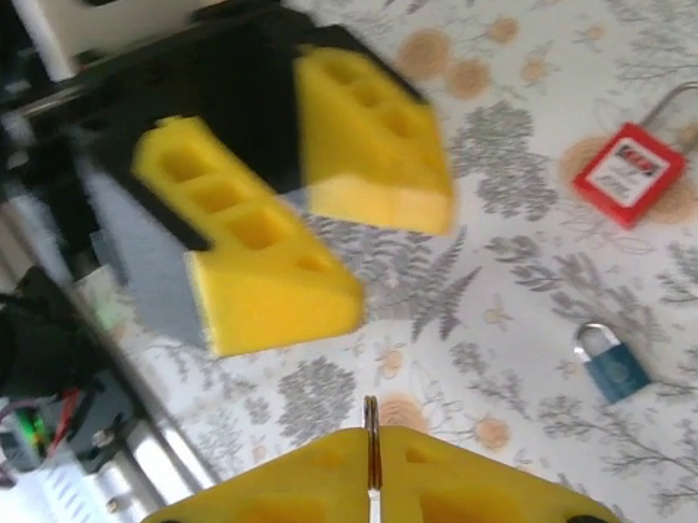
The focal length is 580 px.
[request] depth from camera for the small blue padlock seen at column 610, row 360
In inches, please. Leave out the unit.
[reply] 11.5
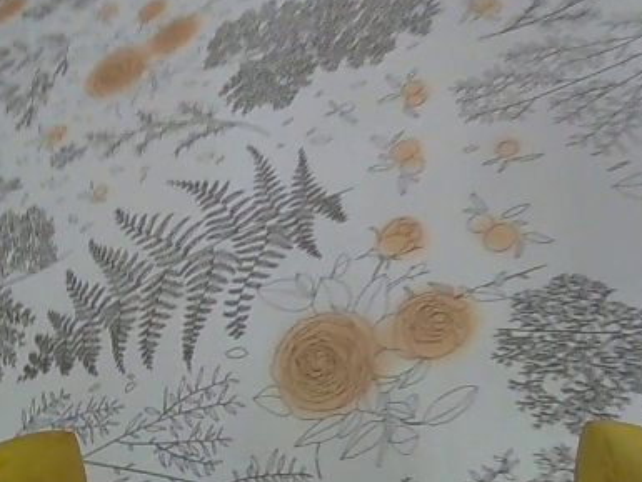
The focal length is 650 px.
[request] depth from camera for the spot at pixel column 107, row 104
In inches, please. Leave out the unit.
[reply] 14.5
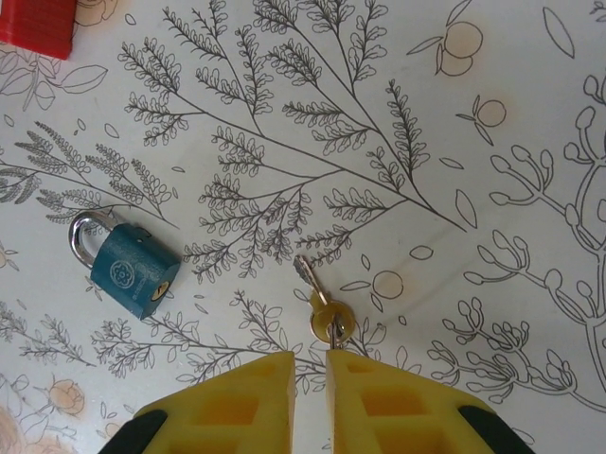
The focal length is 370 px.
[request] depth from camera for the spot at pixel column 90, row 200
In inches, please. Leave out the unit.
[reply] 5.4
